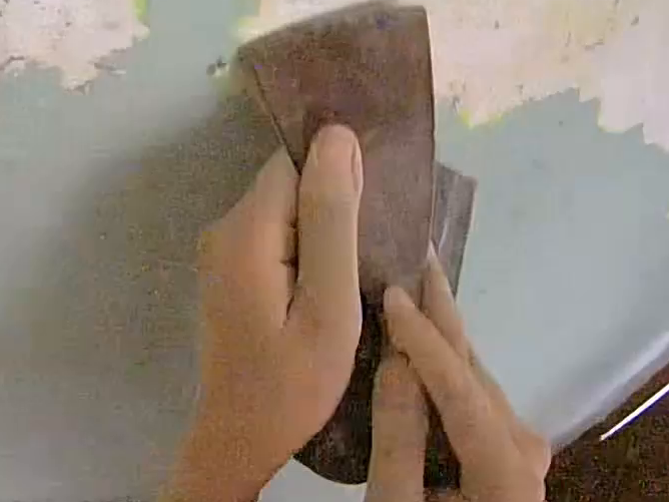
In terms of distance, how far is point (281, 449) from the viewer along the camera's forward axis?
0.756 feet

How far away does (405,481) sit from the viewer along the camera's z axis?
8.84 inches

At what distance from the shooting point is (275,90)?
0.728ft

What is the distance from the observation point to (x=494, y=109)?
12.02 inches

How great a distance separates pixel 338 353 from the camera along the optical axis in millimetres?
225

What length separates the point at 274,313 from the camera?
21.9cm

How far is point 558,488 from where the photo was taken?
1.584 meters

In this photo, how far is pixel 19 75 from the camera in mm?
185
